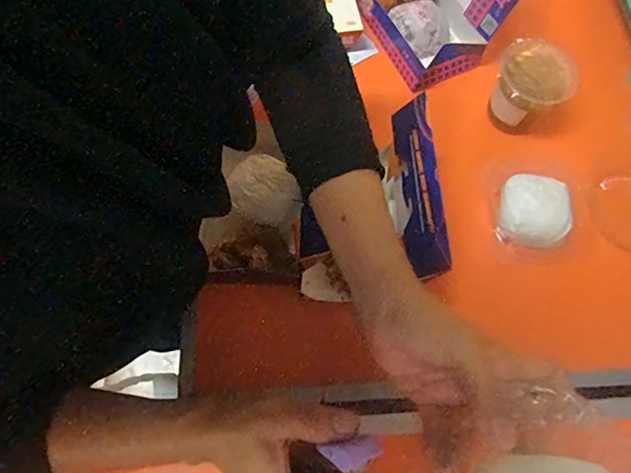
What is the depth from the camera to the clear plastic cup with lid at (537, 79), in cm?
59.6
